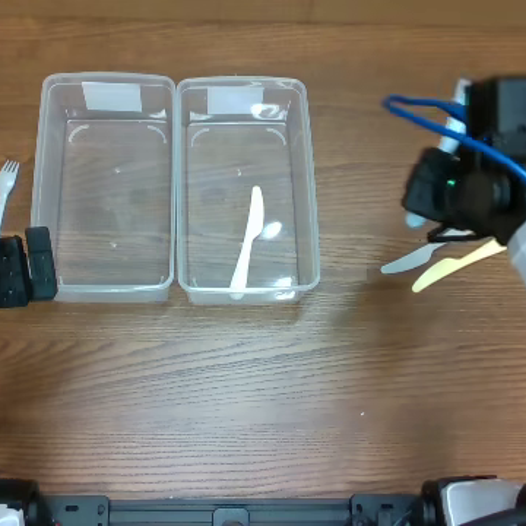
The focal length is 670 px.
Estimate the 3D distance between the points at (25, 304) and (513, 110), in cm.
44.8
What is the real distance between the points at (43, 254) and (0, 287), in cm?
4.7
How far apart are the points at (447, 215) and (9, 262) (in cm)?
41.6
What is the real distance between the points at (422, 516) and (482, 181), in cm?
39.1
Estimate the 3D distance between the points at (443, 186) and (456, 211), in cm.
3.1
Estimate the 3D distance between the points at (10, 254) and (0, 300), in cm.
4.4
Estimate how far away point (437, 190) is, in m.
0.65
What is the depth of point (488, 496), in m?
0.60
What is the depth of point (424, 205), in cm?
66.8
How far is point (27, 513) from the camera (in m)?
0.68
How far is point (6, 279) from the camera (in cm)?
59.3
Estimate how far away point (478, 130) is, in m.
0.57
